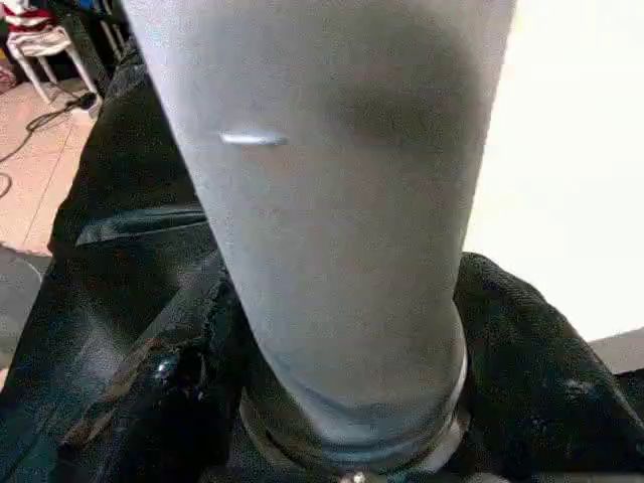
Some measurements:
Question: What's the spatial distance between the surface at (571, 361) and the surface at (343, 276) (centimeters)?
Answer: Best guess: 4.2 centimeters.

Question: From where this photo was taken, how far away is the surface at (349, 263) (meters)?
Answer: About 0.061 meters.

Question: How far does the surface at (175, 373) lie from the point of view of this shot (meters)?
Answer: Somewhere near 0.066 meters.

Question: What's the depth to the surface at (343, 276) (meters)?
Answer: 0.063 meters from the camera.

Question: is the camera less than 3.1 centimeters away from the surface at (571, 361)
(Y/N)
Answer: N

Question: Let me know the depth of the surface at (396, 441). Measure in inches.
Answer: 3.6 inches or so.

